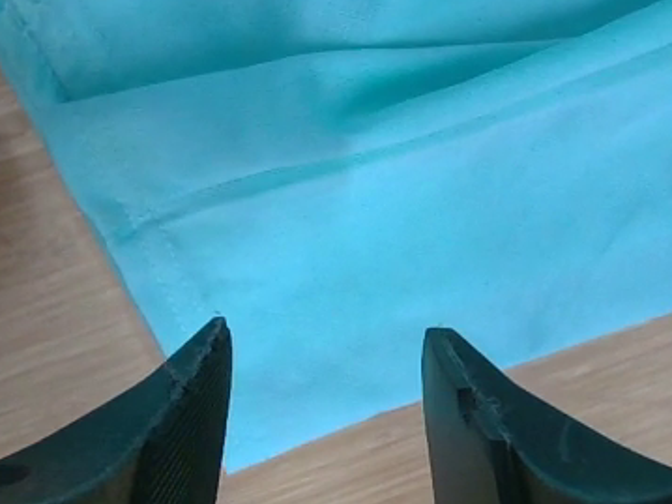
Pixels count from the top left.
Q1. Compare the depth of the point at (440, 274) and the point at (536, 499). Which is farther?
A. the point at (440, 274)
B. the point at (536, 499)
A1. A.

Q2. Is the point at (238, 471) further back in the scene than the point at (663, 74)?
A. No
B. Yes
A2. B.

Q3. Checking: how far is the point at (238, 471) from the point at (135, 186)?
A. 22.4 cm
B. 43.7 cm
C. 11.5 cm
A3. C.

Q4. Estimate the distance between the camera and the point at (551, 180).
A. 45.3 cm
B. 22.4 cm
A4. B.

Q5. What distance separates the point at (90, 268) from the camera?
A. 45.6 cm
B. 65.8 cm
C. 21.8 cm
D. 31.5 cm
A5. C.

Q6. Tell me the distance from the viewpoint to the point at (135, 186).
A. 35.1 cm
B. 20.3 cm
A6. B.

